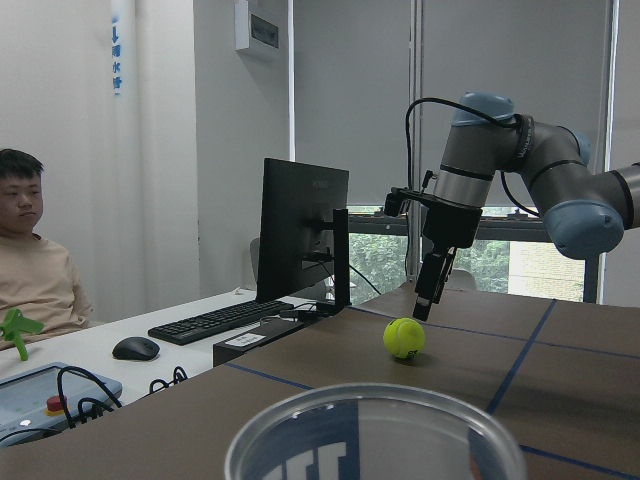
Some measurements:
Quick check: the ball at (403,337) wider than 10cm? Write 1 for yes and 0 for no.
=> 0
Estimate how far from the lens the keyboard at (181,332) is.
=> Estimated at 118.2cm.
